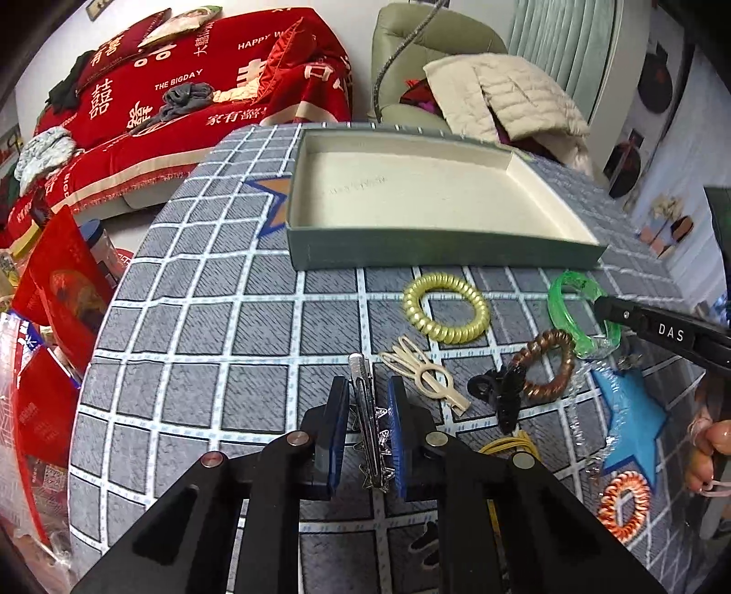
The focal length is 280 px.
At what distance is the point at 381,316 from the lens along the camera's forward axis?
16.8cm

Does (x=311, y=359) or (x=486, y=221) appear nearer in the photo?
(x=311, y=359)

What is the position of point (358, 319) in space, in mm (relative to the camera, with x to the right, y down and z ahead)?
(-6, 4, 165)

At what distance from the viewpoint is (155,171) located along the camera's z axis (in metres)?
0.752

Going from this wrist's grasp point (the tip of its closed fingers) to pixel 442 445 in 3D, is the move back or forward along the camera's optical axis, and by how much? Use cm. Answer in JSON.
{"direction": "back", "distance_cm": 5.9}

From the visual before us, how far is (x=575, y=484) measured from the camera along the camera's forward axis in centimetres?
10.9

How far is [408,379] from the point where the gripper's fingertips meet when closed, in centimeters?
2.6

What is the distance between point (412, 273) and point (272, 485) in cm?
16.2

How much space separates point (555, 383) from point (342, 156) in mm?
309

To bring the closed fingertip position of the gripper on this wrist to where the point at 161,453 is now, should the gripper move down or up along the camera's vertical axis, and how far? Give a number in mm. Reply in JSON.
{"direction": "down", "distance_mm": 38}

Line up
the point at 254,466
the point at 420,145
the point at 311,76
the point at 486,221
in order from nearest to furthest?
the point at 254,466 < the point at 486,221 < the point at 420,145 < the point at 311,76

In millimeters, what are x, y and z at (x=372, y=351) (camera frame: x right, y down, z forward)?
(2, 21, 153)

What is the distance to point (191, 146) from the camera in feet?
2.403

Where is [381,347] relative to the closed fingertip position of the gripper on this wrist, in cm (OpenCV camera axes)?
(0.7, -1.6, 2.5)

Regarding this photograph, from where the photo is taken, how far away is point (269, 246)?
0.645 feet

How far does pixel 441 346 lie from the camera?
0.160m

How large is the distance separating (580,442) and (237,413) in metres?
0.200

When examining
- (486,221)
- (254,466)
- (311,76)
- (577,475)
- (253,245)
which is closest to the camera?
(254,466)

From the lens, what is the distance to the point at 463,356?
0.513 feet

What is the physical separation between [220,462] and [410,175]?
30.1 cm

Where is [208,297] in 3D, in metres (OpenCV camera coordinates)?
(-0.105, -0.010, 0.164)

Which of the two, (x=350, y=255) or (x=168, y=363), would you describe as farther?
(x=350, y=255)

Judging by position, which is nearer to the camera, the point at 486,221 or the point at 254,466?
the point at 254,466

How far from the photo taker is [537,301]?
7.45 inches

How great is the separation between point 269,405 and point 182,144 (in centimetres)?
108.9

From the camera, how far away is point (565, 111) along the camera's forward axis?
524mm

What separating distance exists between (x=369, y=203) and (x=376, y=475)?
8.25 inches
